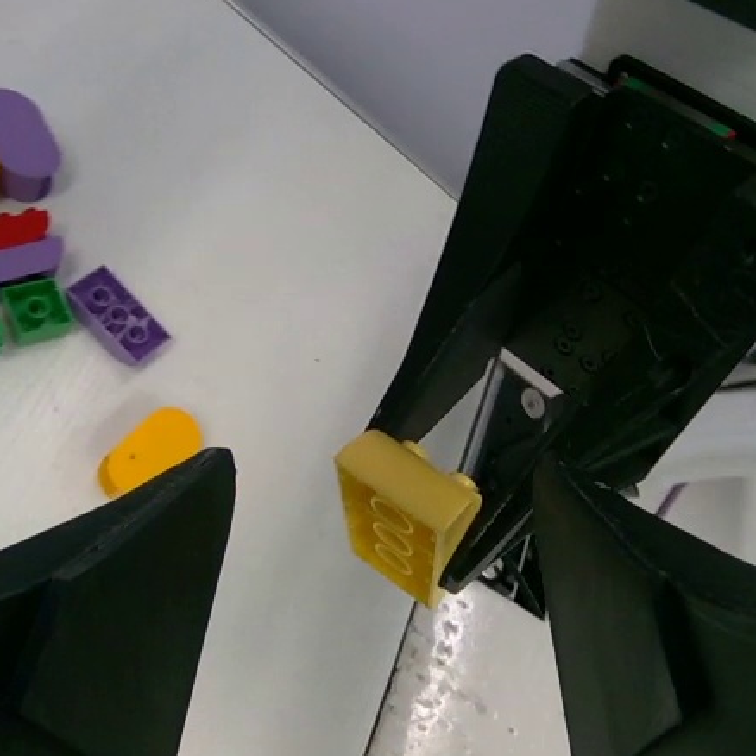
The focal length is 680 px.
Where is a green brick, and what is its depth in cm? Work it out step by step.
Pixel: (37, 306)
Edges: (27, 281), (46, 338)
Span in the image = √((46 − 27)² + (338 − 281)²) = 60 px
True span ≈ 3.6 cm
Distance from the camera = focal length × true span / span in the image = 680 × 3.6 / 60 = 40.8 cm
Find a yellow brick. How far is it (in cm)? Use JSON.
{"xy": [408, 513], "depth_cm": 15.6}
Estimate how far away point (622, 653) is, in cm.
8.6
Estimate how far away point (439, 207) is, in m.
0.667
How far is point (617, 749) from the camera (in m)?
0.088
